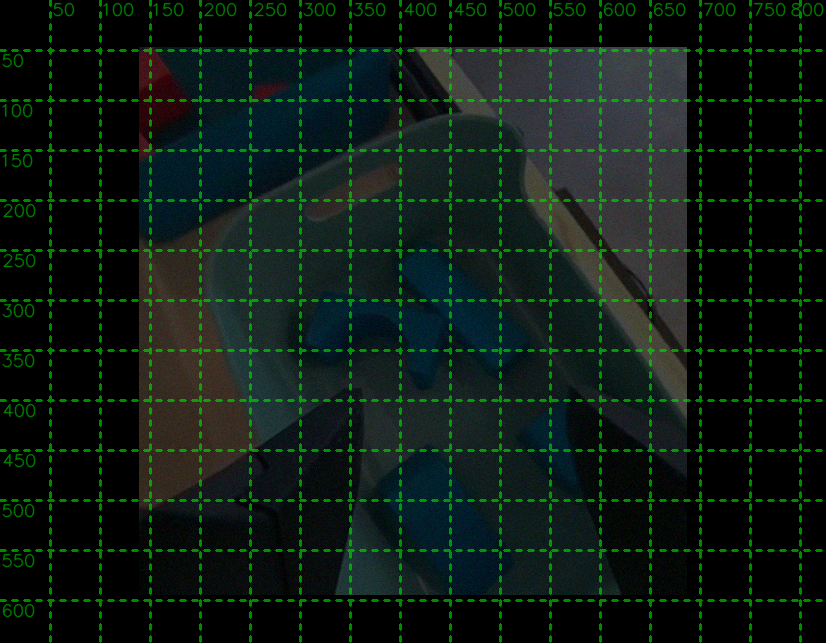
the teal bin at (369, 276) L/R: left
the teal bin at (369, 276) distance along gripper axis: 16.8 centimeters
